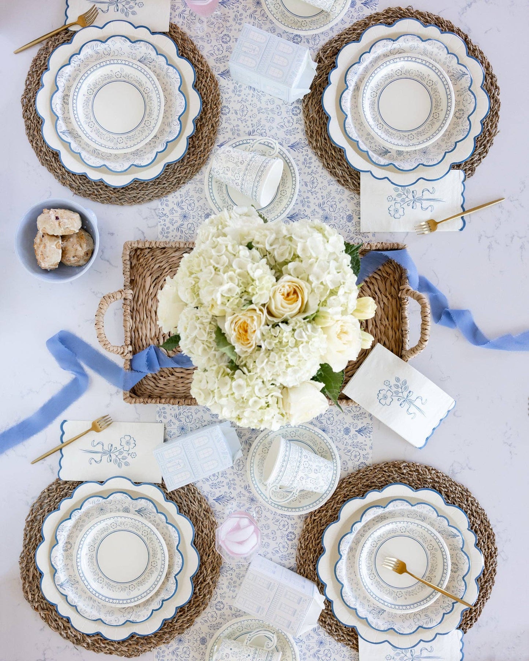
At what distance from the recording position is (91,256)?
3.97ft

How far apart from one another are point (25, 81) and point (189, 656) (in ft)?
5.06

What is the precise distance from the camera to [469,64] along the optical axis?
1.20 m

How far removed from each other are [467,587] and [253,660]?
0.55 metres

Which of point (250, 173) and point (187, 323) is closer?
point (187, 323)

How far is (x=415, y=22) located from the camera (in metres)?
1.19

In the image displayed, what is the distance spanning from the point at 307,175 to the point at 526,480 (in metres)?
0.98

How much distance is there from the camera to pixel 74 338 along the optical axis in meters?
1.27

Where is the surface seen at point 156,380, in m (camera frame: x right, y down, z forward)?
(-0.28, 0.13, 1.24)

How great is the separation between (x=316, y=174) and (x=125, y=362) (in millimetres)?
685

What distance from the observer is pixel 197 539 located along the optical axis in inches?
48.0

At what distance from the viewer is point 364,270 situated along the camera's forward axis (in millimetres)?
1201

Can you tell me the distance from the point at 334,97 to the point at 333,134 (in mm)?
92

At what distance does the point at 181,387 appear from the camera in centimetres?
124

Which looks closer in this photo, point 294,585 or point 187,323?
point 187,323

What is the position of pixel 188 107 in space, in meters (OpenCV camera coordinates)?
(-0.19, -0.55, 1.20)

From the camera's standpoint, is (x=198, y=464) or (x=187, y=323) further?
(x=198, y=464)

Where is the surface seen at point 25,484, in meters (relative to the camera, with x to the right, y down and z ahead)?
(-0.63, 0.41, 1.28)

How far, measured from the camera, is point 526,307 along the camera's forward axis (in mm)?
1269

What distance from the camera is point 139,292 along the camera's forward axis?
1225 mm

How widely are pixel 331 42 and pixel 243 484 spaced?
45.2 inches
